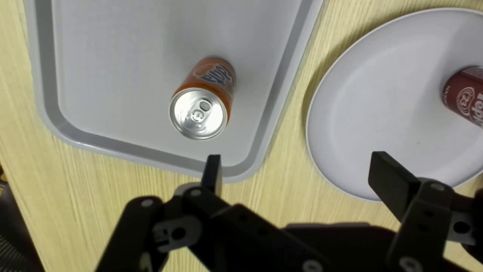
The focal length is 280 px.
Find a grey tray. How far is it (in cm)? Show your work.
Location: (113, 83)
Edge pixels: (34, 91), (288, 91)
Span in pixels = 288 − 34 = 254 px
True span ≈ 31.8 cm
Depth = focal length × true span ÷ span in pixels = 280 × 31.8 ÷ 254 = 35.1 cm
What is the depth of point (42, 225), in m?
0.495
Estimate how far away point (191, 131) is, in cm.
26.0
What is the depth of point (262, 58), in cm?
32.8
